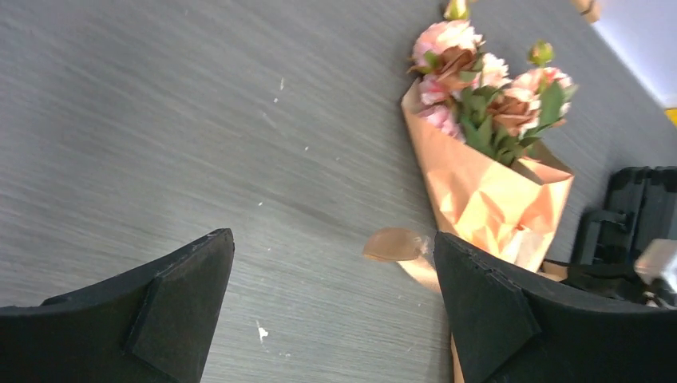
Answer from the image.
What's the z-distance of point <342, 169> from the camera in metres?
approx. 0.372 m

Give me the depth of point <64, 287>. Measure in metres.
approx. 0.264 m

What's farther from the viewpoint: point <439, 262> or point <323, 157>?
point <323, 157>

